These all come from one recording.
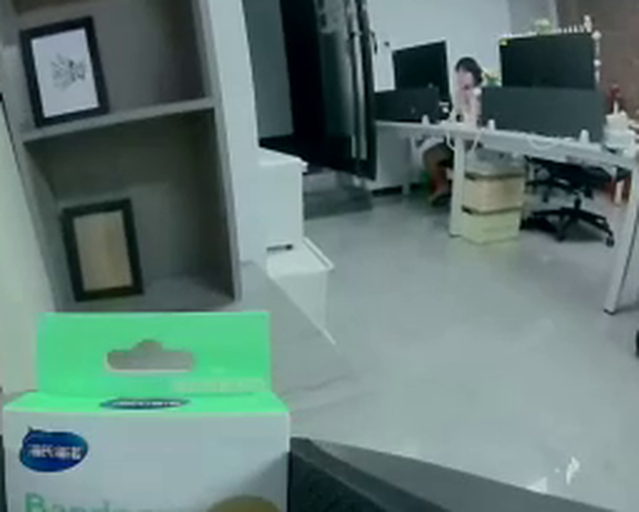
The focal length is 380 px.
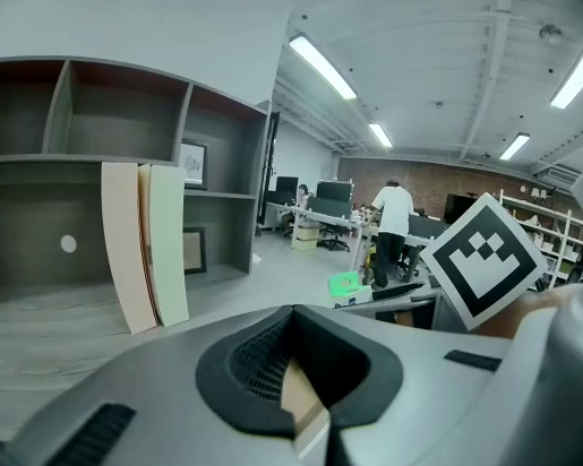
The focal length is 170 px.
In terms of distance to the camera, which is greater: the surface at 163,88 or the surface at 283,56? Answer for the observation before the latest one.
the surface at 283,56
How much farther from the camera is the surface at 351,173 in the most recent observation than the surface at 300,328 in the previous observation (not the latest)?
450.7 centimeters
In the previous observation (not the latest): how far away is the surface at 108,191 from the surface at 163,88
approx. 18.2 centimeters
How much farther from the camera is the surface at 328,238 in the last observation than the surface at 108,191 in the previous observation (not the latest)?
335.1 centimeters
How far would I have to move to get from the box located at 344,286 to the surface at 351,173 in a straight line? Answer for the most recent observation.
approx. 545.4 centimeters
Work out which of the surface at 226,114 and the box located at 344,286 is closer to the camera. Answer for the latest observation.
the box located at 344,286
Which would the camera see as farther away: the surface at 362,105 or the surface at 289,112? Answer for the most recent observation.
the surface at 289,112
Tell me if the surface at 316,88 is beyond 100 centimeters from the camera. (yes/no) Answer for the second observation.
yes
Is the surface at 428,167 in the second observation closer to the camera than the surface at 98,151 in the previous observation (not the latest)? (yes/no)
no
